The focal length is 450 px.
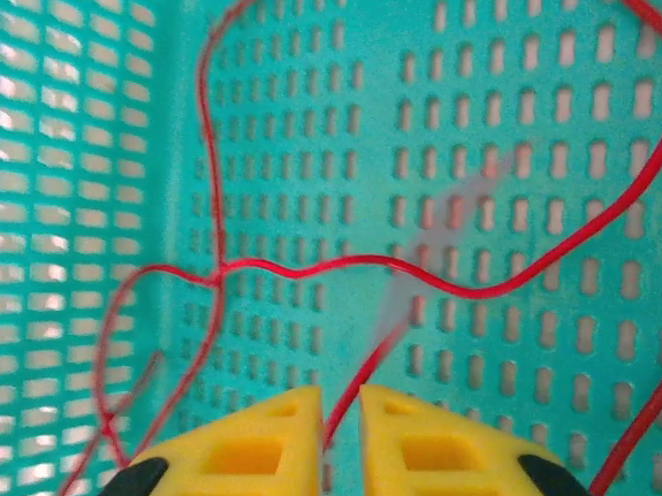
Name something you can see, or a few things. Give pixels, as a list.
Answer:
- red cable strand (355, 386)

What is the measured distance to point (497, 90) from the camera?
12.6 cm

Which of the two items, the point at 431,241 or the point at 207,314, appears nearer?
the point at 431,241

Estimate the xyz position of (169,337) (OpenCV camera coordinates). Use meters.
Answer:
(-0.068, 0.038, 0.191)

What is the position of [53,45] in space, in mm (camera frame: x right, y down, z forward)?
(-99, -72, 159)

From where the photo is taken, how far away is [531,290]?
0.121 m

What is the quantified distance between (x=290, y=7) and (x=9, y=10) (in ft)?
0.307

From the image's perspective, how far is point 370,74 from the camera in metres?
0.146

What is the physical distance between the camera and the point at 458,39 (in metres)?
0.132

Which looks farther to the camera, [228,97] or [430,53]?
[228,97]

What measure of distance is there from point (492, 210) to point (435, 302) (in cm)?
3.1

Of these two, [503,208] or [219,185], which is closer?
[503,208]

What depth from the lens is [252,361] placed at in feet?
0.558

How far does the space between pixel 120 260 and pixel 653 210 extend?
18.0 cm

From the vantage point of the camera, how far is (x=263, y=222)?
0.550ft

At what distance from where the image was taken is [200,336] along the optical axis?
18.3 cm

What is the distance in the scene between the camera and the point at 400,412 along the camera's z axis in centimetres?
7.9

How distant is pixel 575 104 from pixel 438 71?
0.040 metres
